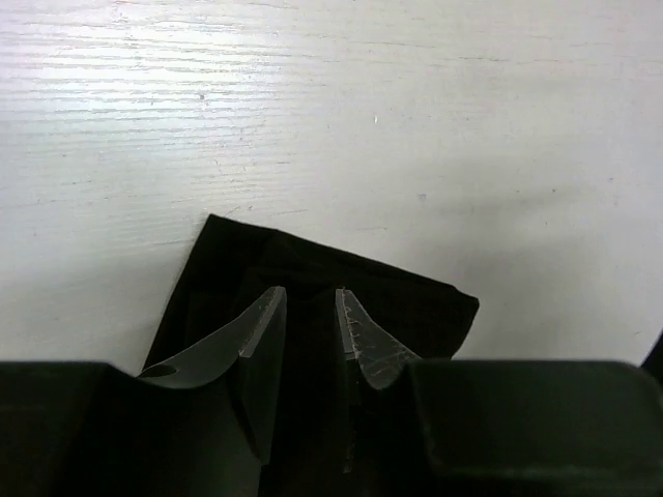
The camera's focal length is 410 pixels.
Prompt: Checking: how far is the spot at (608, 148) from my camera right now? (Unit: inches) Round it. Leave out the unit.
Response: 12

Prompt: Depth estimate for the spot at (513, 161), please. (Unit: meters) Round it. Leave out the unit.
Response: 0.27

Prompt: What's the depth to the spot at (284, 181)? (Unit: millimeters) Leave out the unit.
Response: 205

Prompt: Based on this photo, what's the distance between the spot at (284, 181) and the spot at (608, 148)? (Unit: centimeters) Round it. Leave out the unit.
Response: 26

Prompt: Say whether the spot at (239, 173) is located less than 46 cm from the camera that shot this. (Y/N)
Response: Y

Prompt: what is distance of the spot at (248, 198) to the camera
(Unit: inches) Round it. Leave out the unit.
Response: 8

